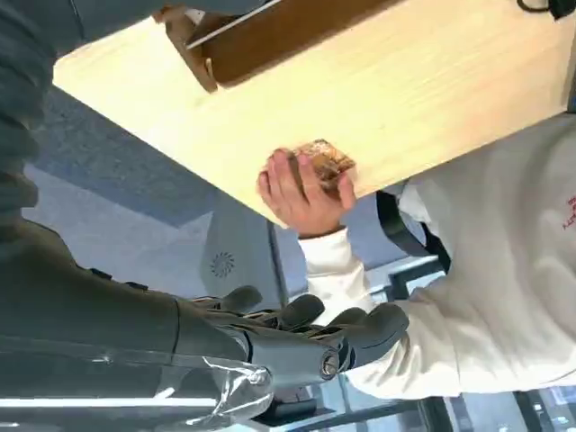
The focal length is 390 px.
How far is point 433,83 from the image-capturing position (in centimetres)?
39.9

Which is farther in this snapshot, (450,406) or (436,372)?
(450,406)

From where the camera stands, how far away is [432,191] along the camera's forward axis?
75.7 cm

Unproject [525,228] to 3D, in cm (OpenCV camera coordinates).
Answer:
(36.8, 1.9, 58.7)

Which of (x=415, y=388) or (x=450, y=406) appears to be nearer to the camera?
(x=415, y=388)

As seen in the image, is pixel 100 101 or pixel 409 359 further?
pixel 409 359

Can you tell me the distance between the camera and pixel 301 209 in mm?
505

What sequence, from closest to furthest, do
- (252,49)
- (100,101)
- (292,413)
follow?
(252,49), (100,101), (292,413)

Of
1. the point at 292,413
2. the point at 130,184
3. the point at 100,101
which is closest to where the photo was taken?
the point at 100,101

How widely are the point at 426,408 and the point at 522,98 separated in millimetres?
3182

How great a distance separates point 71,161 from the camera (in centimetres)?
156.0

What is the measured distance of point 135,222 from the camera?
2.067 meters

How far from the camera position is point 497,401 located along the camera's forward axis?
289.2 centimetres

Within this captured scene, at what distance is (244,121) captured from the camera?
1.304 feet

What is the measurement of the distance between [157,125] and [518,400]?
134.16 inches

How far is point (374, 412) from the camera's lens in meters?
3.427

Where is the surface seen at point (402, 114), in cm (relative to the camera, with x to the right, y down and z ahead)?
(13.0, -11.5, 43.7)

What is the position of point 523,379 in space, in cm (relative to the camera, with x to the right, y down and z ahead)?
(33.8, 23.5, 54.1)

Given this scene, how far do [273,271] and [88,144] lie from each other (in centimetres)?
85.4

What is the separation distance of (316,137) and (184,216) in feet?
5.835

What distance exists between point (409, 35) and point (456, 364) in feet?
1.498

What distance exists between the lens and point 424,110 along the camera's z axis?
1.430ft

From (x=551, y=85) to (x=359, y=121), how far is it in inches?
9.04
